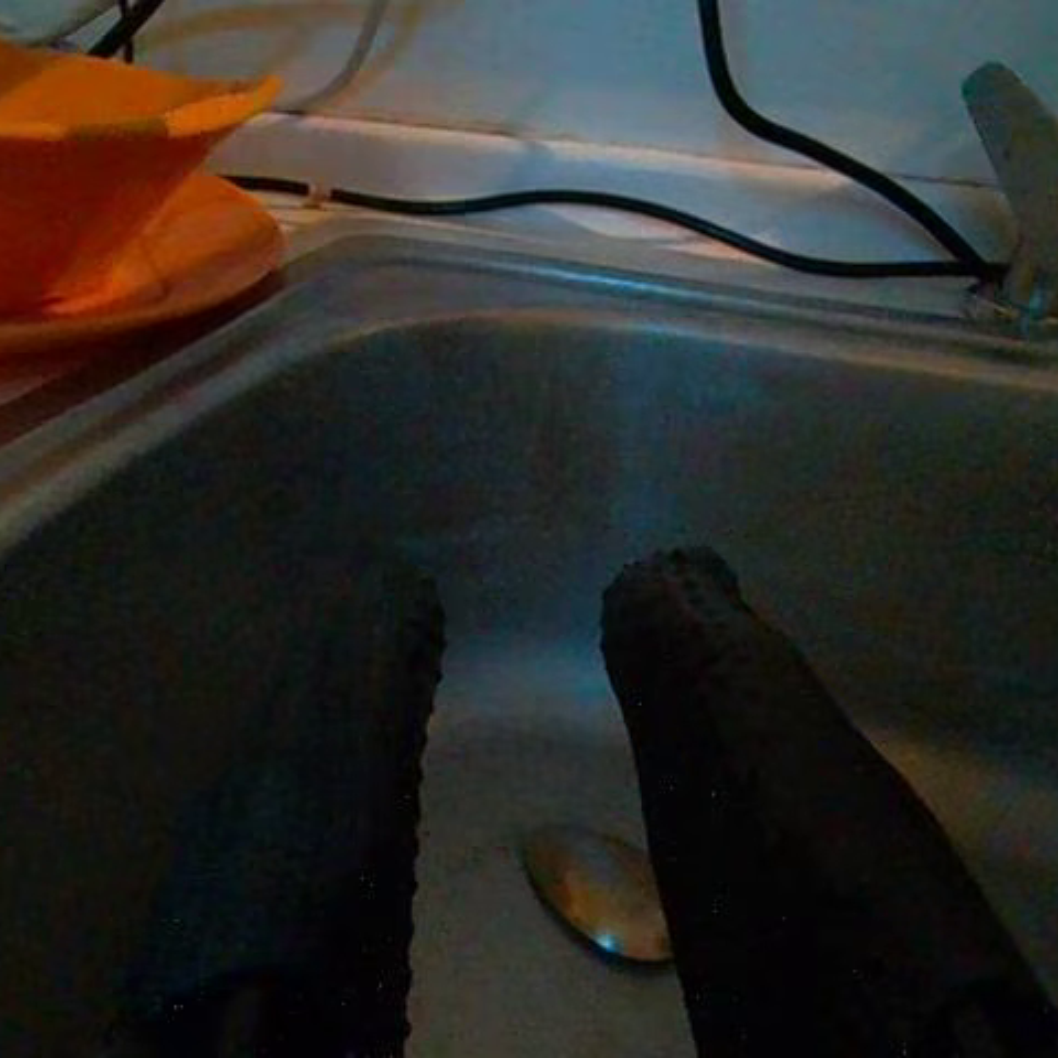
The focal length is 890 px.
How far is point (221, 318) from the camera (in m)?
0.272
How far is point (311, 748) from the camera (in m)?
0.067
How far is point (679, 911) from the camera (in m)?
0.078
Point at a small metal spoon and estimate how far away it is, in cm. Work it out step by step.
Position in the image: (600, 893)
Edge pixels: (576, 826), (608, 955)
Apparent size = √((608 - 576)² + (955 - 826)²) = 133 px
Real size ≈ 4.5 cm
Distance = focal length × real size / apparent size = 890 × 4.5 / 133 = 30.1 cm
